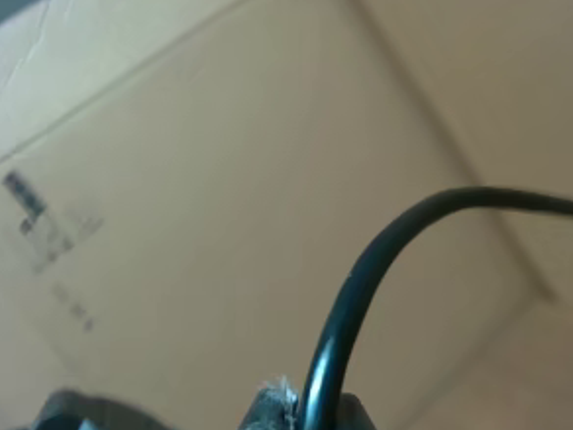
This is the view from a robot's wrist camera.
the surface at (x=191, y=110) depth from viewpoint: 36 in
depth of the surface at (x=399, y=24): 33 in
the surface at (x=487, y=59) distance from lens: 29 in
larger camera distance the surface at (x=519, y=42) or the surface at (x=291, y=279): The surface at (x=291, y=279)
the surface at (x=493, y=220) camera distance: 40 in
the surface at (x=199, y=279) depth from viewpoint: 36 in
